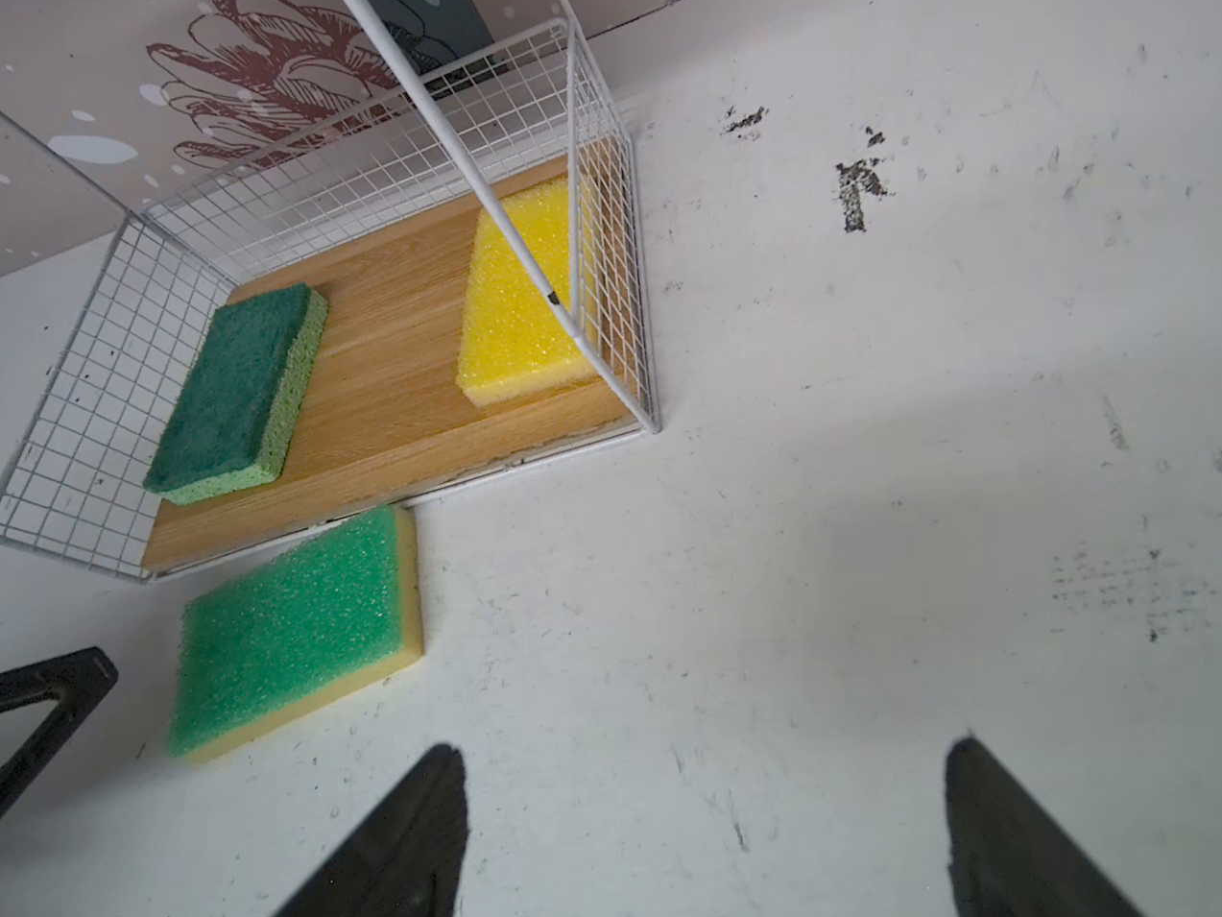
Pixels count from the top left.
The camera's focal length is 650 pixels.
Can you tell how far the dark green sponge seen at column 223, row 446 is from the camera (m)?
0.338 m
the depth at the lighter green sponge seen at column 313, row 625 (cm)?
28.8 cm
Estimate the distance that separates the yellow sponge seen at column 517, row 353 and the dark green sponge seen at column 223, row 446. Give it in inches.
6.8 in
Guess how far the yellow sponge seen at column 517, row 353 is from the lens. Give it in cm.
30.6 cm
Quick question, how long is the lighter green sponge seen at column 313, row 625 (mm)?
121 mm
